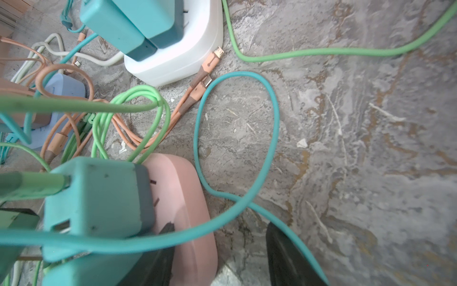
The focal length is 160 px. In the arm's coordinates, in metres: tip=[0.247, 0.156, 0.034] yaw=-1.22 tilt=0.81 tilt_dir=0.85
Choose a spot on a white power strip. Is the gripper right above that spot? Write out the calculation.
White power strip: at (175, 63)
Where the gripper would land: (230, 221)
Gap right in the picture ≈ -0.036 m
Gap up in the picture ≈ 0.117 m
Picture right, in the arm's axes = (cos(yaw), sin(yaw)) = (cos(-1.22), sin(-1.22)) = (0.344, -0.939)
Picture up, in the arm's axes = (-sin(yaw), cos(yaw)) = (0.939, 0.344)
Move = gap right · picture right + gap up · picture up = -0.036 · (0.344, -0.939) + 0.117 · (0.939, 0.344) = (0.097, 0.074) m
Goal = tip + move = (0.247, 0.156) + (0.097, 0.074) = (0.344, 0.230) m
Distance to move = √(0.097² + 0.074²) = 0.122 m
Lined up (within 0.02 m)? 0.122 ≥ 0.02, so no
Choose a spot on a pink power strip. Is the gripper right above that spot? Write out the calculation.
Pink power strip: at (180, 203)
Where the gripper would land: (230, 221)
Gap right in the picture ≈ -0.020 m
Gap up in the picture ≈ 0.015 m
Picture right, in the arm's axes = (cos(yaw), sin(yaw)) = (cos(-1.22), sin(-1.22)) = (0.344, -0.939)
Picture up, in the arm's axes = (-sin(yaw), cos(yaw)) = (0.939, 0.344)
Move = gap right · picture right + gap up · picture up = -0.020 · (0.344, -0.939) + 0.015 · (0.939, 0.344) = (0.007, 0.024) m
Goal = tip + move = (0.247, 0.156) + (0.007, 0.024) = (0.254, 0.180) m
Distance to move = √(0.007² + 0.024²) = 0.025 m
Lined up (within 0.02 m)? 0.025 ≥ 0.02, so no
